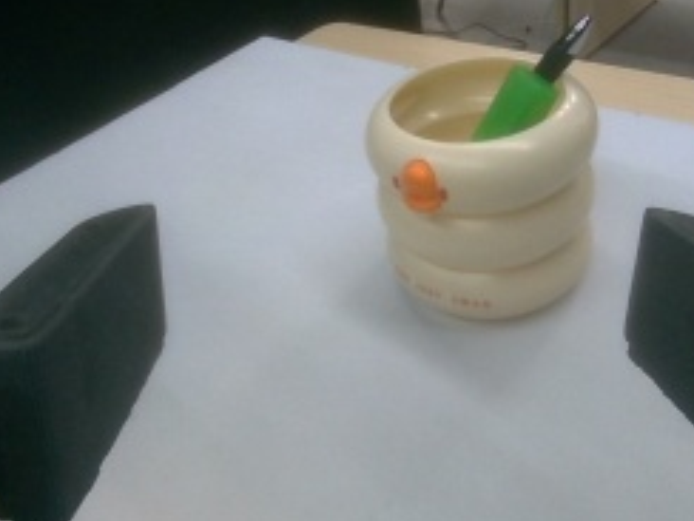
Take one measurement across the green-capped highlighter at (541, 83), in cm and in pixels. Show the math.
Actual span ≈ 2.0 cm
Edges: (515, 68), (556, 93)
Span in the image = sqrt((556 - 515)^2 + (93 - 68)^2) = 48 px
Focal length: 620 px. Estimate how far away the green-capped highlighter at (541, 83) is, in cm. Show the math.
Distance = focal length * actual span / span in the image = 620 * 2.0 / 48 = 25.8 cm
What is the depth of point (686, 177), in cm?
35.4
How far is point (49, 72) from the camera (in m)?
0.857
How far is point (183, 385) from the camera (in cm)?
30.4
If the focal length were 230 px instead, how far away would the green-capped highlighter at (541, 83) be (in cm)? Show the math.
Distance = focal length * actual span / span in the image = 230 * 2.0 / 48 = 9.6 cm
